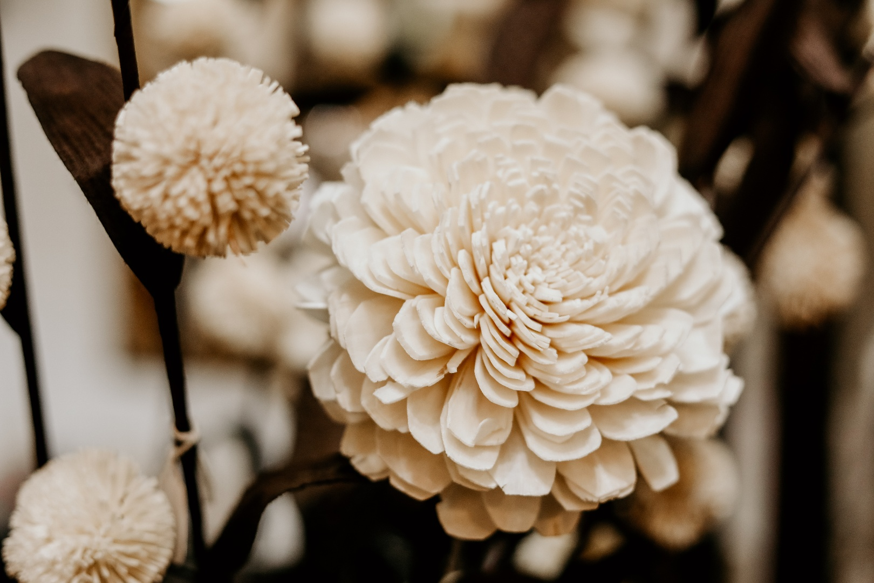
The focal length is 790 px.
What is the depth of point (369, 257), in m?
0.149
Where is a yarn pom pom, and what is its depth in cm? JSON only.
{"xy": [210, 158], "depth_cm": 11.9}
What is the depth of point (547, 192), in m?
0.157
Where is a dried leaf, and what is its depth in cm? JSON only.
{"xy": [88, 150], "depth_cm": 13.5}
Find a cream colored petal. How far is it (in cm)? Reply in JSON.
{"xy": [632, 419], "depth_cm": 15.2}
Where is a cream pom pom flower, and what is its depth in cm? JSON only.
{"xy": [518, 309], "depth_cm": 15.0}
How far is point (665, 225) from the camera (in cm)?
16.7
